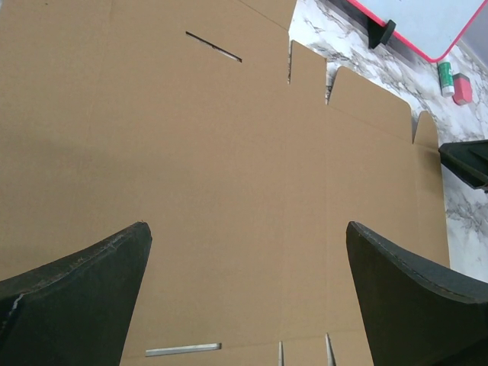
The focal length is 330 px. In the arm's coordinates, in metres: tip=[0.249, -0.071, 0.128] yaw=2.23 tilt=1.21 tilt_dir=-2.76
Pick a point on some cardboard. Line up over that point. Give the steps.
Cardboard: at (128, 129)
Spot straight below the gripper: (155, 245)
Gap right in the image: about -0.028 m
Gap up in the image: about 0.084 m
Image right, in the arm's axes = (cos(yaw), sin(yaw)) = (cos(2.23), sin(2.23)) = (-0.612, 0.790)
Image up, in the arm's axes = (-sin(yaw), cos(yaw)) = (-0.790, -0.612)
Move = gap right * image right + gap up * image up = -0.028 * (-0.612, 0.790) + 0.084 * (-0.790, -0.612) = (-0.049, -0.074) m
Goal = tip + move = (0.249, -0.071) + (-0.049, -0.074) = (0.200, -0.145) m
Length of the move = sqrt((-0.049)^2 + (-0.074)^2) = 0.089 m
Already lined up (within 0.02 m)? 0.089 >= 0.02, so no
